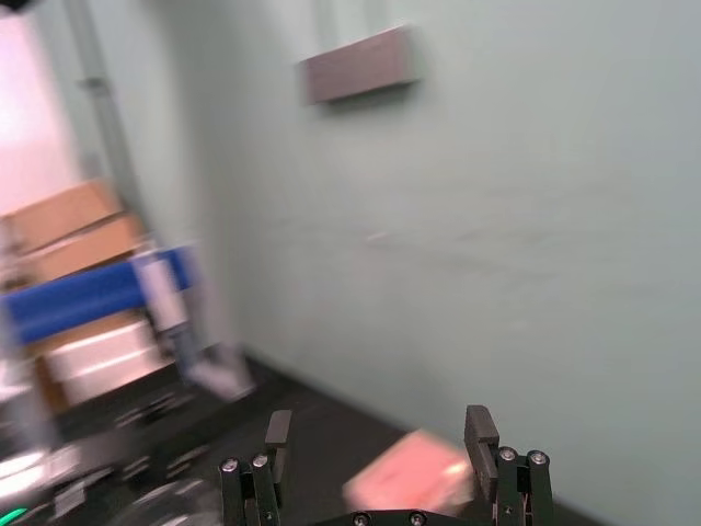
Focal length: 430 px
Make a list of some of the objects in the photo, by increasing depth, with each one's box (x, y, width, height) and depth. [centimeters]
1. pink box: [344, 431, 129, 84]; 47.3 cm
2. blue cylindrical roll: [2, 248, 192, 96]; 56.9 cm
3. brown wall box: [302, 26, 115, 77]; 75.7 cm
4. white box: [45, 321, 109, 60]; 164.1 cm
5. cardboard box: [4, 180, 119, 73]; 165.3 cm
6. cardboard box: [43, 319, 125, 85]; 167.4 cm
7. cardboard box: [26, 311, 119, 103]; 168.8 cm
8. white box: [62, 347, 104, 57]; 171.3 cm
9. cardboard box: [25, 215, 117, 68]; 173.8 cm

